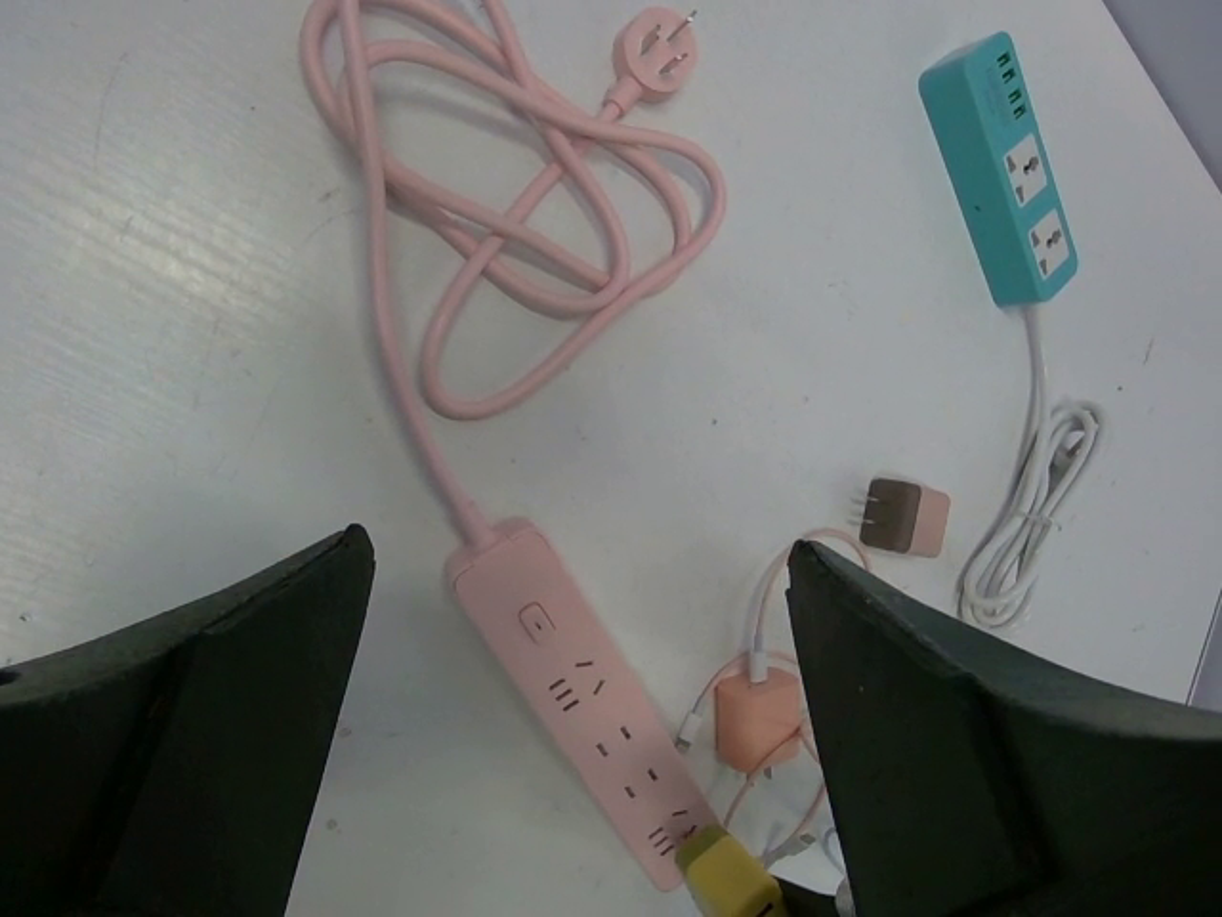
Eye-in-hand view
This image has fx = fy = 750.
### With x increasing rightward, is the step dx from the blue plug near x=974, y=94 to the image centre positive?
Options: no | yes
no

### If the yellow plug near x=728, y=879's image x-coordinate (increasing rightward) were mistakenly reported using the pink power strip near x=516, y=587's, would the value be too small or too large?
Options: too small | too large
too small

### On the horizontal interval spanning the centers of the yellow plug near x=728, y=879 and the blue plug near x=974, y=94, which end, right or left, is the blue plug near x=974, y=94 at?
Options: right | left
right

